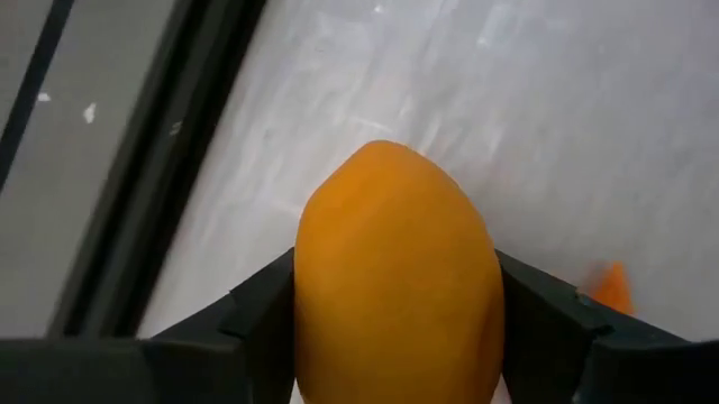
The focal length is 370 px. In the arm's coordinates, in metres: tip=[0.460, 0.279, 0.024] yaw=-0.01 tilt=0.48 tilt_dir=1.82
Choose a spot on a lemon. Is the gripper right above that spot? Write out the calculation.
Lemon: pixel (396, 282)
Where the gripper would land: (396, 268)
Offset right in the image ~ 0.002 m
Offset up in the image ~ 0.000 m
Image right, in the arm's axes = (cos(yaw), sin(yaw)) = (cos(-0.01), sin(-0.01)) = (1.000, -0.010)
Image up, in the arm's axes = (-sin(yaw), cos(yaw)) = (0.010, 1.000)
Move = offset right * image right + offset up * image up = 0.002 * (1.000, -0.010) + 0.000 * (0.010, 1.000) = (0.002, 0.000) m
New position = tip + move = (0.460, 0.279) + (0.002, 0.000) = (0.462, 0.279) m
Length of the move = sqrt(0.002**2 + 0.000**2) = 0.002 m
Lined up (within 0.02 m)? 0.002 < 0.02, so yes
